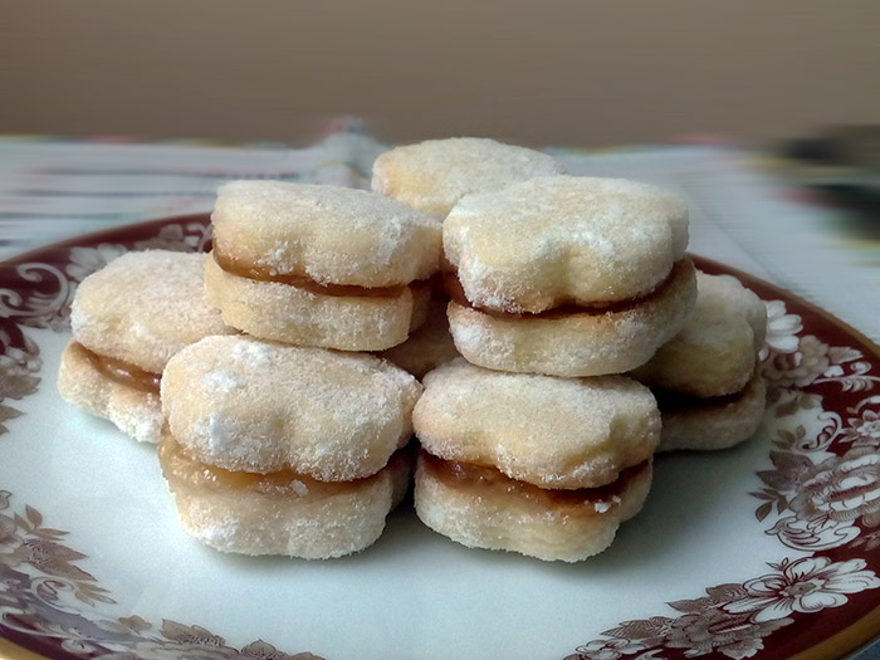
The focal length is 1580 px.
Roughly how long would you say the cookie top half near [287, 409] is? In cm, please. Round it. About 5 centimeters
